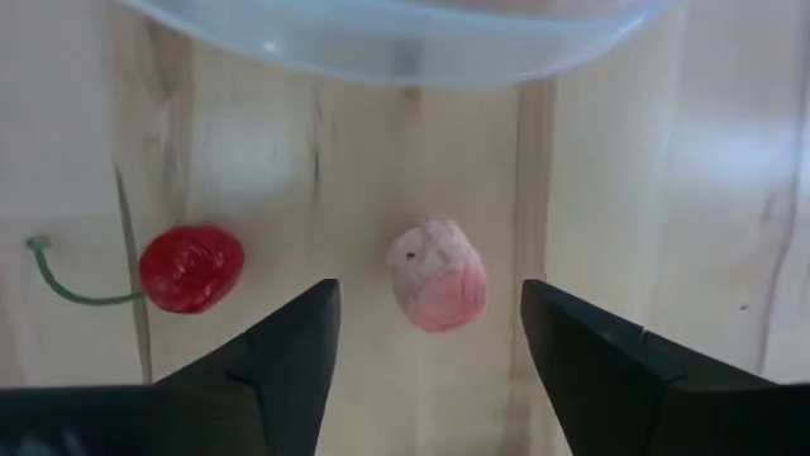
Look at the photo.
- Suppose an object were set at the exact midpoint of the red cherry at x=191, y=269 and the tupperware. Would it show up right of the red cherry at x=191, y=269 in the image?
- yes
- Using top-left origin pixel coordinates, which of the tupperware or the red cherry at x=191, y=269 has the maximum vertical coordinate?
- the red cherry
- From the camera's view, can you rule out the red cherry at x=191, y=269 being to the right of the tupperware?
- yes
